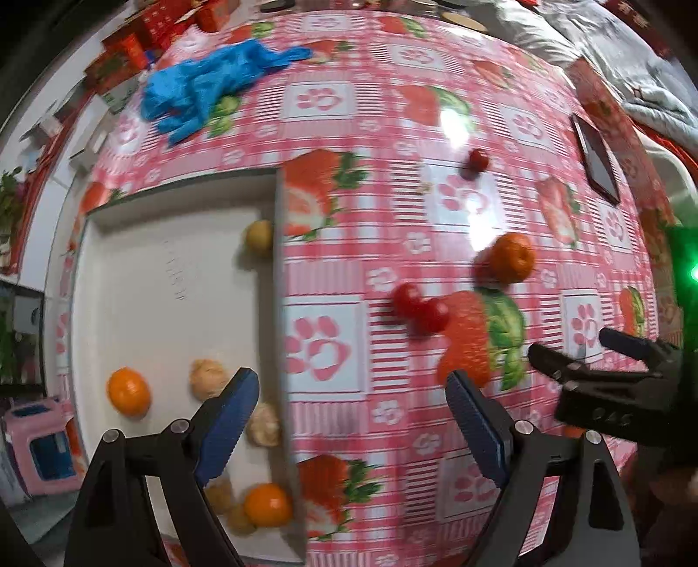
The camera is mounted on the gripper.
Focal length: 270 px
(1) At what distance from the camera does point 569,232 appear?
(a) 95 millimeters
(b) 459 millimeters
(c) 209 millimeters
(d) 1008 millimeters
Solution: (c)
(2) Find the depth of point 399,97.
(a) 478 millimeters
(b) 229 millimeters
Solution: (b)
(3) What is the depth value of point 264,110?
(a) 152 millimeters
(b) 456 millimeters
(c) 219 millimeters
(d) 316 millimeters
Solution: (c)
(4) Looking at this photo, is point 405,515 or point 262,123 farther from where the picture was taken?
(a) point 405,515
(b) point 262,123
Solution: (b)
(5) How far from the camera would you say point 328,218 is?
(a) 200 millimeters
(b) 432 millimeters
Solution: (a)
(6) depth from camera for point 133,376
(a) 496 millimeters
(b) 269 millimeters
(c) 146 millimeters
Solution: (c)
